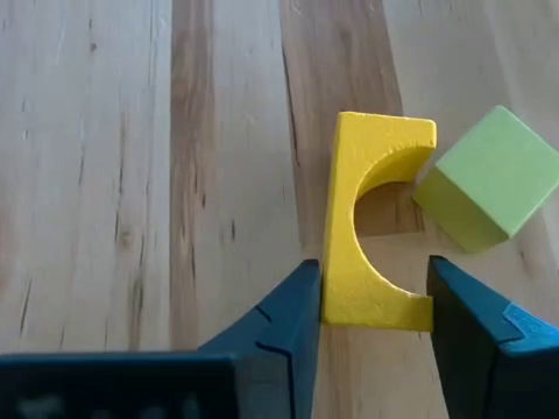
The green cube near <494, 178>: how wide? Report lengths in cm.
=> That'd be about 2.9 cm.
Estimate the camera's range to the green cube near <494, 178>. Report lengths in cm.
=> Depth: 10.9 cm.
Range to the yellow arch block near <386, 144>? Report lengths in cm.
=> The depth is 10.8 cm.
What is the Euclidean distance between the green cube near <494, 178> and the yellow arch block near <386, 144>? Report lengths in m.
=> ~0.033 m
